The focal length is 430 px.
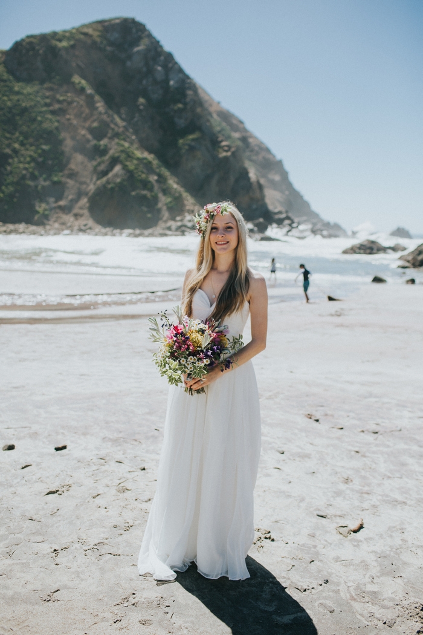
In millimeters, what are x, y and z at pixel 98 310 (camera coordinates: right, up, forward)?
(-3612, 223, 13742)

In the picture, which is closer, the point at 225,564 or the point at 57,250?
the point at 225,564

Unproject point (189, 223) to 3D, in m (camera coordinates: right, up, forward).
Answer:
(-4.08, 17.37, 79.25)

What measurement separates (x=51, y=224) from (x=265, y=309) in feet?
273

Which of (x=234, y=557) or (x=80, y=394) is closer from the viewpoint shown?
(x=234, y=557)

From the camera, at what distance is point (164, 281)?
72.8 feet

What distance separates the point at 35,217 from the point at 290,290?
7007cm

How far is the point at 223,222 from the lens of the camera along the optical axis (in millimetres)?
2834

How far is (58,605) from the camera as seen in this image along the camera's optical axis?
2387 mm

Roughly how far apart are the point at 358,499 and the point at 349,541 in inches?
22.9

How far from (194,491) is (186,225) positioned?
7791cm

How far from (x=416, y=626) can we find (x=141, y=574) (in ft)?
5.26

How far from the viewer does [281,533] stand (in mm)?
3193

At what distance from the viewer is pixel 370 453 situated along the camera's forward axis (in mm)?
4453

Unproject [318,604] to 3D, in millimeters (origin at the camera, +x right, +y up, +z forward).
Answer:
(625, -1681, 2514)

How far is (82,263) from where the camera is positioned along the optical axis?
94.5 feet

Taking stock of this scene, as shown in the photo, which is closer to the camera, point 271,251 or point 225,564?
point 225,564

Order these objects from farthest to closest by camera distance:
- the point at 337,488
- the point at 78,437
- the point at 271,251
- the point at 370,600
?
the point at 271,251 → the point at 78,437 → the point at 337,488 → the point at 370,600

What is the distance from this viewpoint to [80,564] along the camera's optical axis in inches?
107

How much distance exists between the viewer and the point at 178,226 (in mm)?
78625

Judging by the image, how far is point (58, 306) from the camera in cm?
1391

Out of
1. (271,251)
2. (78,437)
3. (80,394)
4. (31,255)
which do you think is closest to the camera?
(78,437)

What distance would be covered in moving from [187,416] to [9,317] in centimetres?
1052
